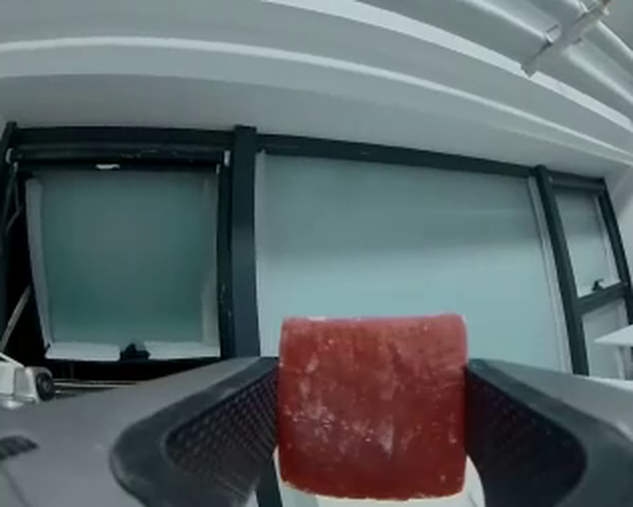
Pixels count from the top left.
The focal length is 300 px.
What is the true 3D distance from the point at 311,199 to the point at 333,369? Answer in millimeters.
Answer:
roughly 1095 millimeters
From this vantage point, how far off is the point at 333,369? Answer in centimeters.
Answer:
roughly 9.7 centimeters
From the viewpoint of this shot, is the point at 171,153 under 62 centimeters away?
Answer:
no
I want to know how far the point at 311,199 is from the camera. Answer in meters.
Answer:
roughly 1.164 meters
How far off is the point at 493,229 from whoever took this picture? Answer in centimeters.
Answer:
roughly 139.0 centimeters
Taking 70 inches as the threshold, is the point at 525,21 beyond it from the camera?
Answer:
no
